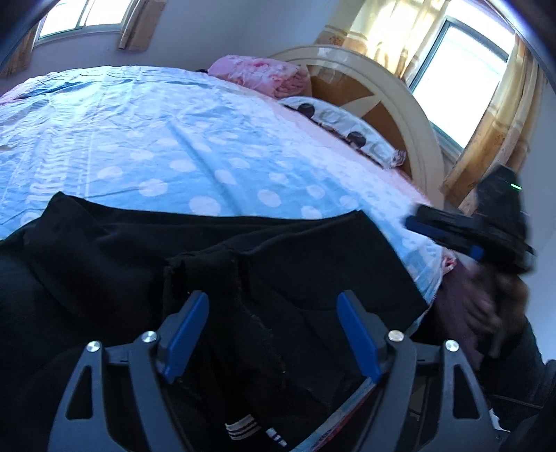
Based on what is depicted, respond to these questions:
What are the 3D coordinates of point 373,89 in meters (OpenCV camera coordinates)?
(0.571, -0.836, 0.874)

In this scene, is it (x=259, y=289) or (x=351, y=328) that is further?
(x=259, y=289)

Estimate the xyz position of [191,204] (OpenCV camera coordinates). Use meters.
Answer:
(-0.075, -0.032, 0.190)

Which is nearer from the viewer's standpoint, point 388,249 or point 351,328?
point 351,328

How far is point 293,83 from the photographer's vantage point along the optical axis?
102.1 cm

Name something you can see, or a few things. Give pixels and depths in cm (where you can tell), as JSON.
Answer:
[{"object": "low hem", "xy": [243, 429]}, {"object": "spotted pillow", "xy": [348, 125], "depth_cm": 76.0}, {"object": "curved headboard", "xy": [400, 104], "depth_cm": 80.3}, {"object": "pink quilt", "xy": [264, 75], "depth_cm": 91.0}, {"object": "blue polka-dot sheet", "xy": [174, 139], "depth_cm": 26.1}]

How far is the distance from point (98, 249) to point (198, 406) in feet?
0.384

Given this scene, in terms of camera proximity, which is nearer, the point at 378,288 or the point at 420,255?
the point at 378,288

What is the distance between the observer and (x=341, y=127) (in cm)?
77.1

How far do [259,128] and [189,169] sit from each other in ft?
0.963

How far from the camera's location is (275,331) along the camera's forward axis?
13.5 cm

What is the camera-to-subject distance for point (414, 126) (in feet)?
2.600

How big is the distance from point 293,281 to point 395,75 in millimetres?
1307

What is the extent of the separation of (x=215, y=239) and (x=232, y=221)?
26 mm

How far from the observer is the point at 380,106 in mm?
887

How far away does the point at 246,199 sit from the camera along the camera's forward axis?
0.229m

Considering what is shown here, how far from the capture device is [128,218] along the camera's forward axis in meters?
0.139

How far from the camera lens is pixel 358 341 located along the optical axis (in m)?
0.078
